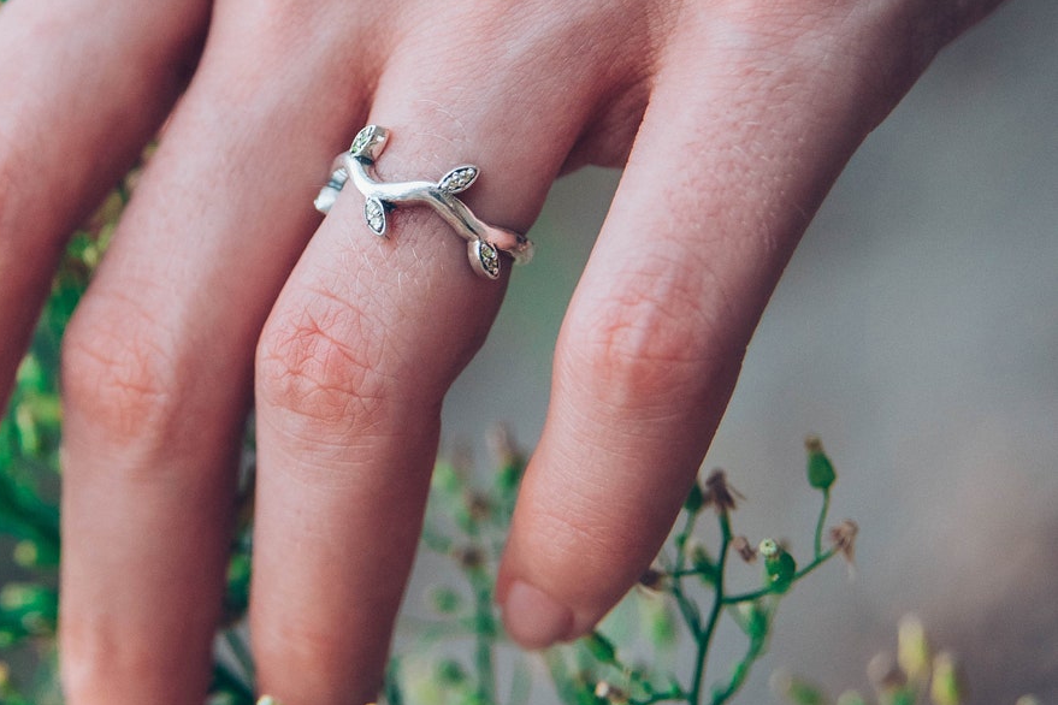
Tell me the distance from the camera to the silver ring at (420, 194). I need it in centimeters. 16cm
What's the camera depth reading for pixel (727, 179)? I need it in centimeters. 16cm
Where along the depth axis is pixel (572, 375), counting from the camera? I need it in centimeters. 16cm
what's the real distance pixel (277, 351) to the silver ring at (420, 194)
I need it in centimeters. 2cm
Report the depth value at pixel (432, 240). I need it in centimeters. 16cm
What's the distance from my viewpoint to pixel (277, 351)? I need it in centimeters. 16cm
